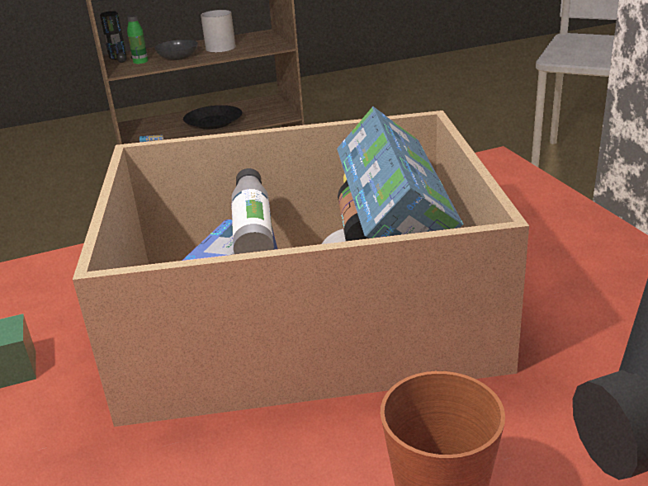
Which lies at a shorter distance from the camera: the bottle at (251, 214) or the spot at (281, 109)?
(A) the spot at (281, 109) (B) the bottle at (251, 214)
B
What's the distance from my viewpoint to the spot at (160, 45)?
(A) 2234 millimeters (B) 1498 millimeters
A
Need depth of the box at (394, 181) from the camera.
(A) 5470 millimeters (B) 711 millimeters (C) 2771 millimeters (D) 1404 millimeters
B
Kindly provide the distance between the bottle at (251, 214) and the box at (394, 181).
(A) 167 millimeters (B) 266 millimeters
A
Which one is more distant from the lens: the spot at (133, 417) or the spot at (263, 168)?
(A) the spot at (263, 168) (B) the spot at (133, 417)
A
